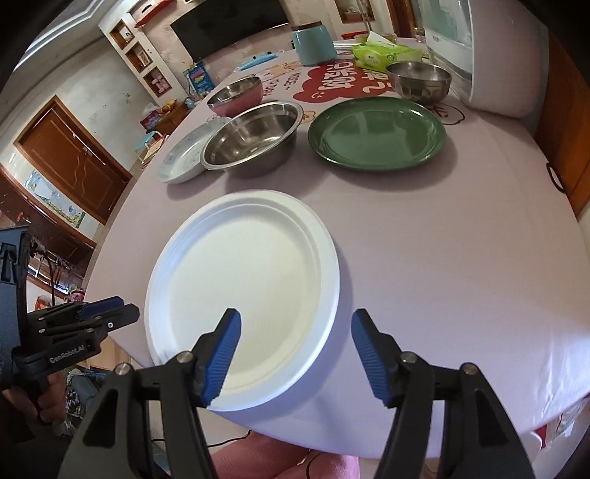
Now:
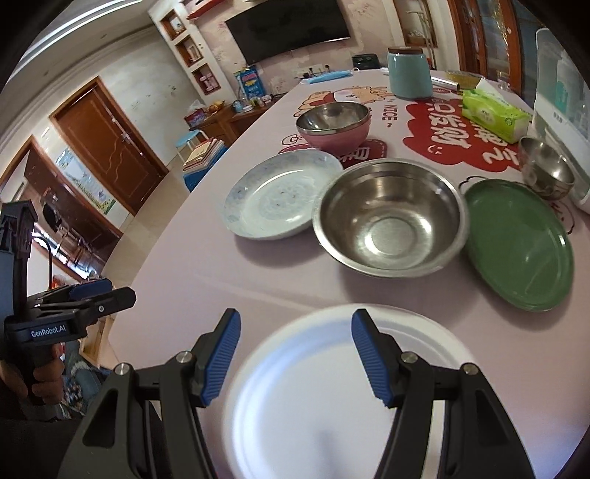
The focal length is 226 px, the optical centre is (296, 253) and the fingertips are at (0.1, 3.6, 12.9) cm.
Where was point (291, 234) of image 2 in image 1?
[200, 172]
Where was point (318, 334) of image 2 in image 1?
[205, 218]
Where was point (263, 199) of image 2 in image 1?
[186, 160]
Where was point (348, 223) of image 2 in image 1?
[232, 155]
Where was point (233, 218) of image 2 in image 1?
[165, 176]
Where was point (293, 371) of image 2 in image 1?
[191, 252]
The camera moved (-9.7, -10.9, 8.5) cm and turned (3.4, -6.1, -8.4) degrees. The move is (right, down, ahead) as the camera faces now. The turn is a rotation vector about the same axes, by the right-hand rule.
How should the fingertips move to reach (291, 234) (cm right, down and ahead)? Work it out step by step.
Match in image 1: (200, 172)
Lens distortion: too large to triangulate
Depth ~ 25.8 cm
Right of the camera = (x - centre x) * depth / focal length = (291 - 296) * 25.8 / 226 = -0.6 cm
Down from the camera = (y - centre y) * depth / focal length = (234 - 253) * 25.8 / 226 = -2.2 cm
Offset = (right, down, depth) - fingertips = (-0.6, -2.2, 25.8) - (0.1, 3.6, 12.9) = (-0.7, -5.8, 12.9) cm
Would the fingertips close on that exact spot? no
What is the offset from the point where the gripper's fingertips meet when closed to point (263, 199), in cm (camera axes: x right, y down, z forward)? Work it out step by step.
Match in image 1: (186, 160)
Lens distortion: too large to triangulate
Depth ~ 33.3 cm
Right of the camera ~ -5.0 cm
Down from the camera ~ -8.2 cm
Offset = (right, down, depth) - fingertips = (-5.0, -8.2, 33.3) - (0.1, 3.6, 12.9) = (-5.1, -11.8, 20.4) cm
Would the fingertips close on that exact spot? no
